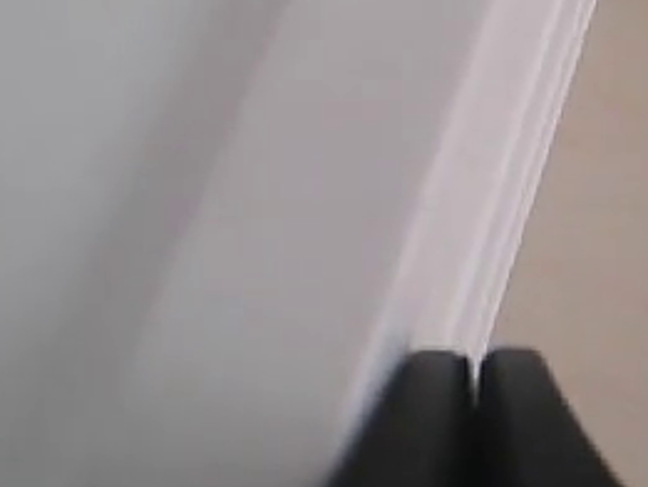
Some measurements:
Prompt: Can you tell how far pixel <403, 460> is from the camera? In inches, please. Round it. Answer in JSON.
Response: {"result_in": 4}

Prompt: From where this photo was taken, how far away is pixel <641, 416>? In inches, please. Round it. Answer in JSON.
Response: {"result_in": 13}

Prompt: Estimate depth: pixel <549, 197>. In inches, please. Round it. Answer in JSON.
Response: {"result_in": 14}

